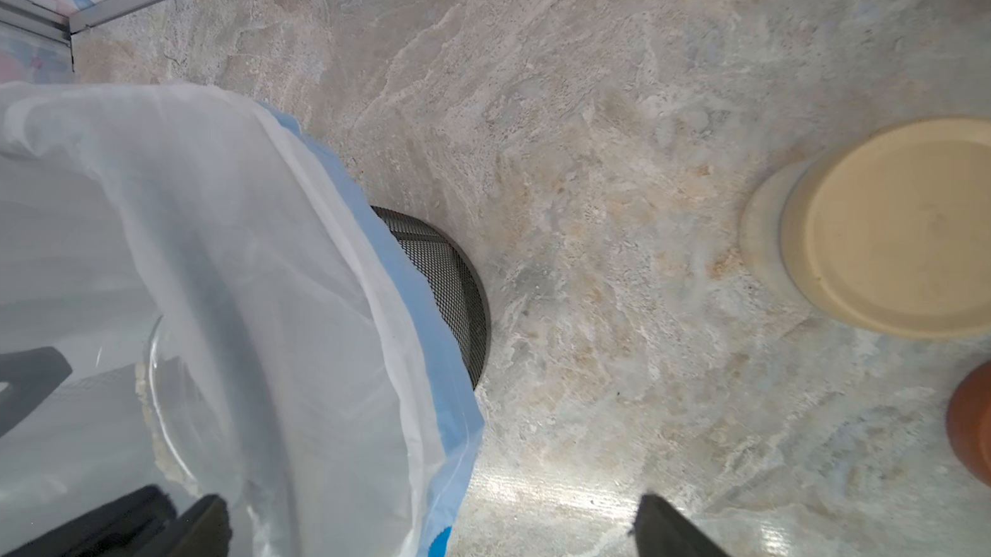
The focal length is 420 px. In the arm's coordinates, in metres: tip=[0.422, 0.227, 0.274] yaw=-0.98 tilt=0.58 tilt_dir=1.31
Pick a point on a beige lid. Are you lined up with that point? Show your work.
Beige lid: at (925, 221)
Spot straight below the gripper: (571, 334)
Offset right in the picture ~ 0.146 m
Offset up in the picture ~ 0.071 m
Picture right, in the arm's axes = (cos(yaw), sin(yaw)) = (cos(-0.98), sin(-0.98)) = (0.557, -0.830)
Picture up, in the arm's axes = (-sin(yaw), cos(yaw)) = (0.830, 0.557)
Move = offset right * picture right + offset up * picture up = 0.146 * (0.557, -0.830) + 0.071 * (0.830, 0.557) = (0.140, -0.082) m
Target = tip + move = (0.422, 0.227) + (0.140, -0.082) = (0.562, 0.145) m
Length of the move = sqrt(0.140**2 + (-0.082)**2) = 0.162 m
Lined up (within 0.02 m)? 0.162 >= 0.02, so no
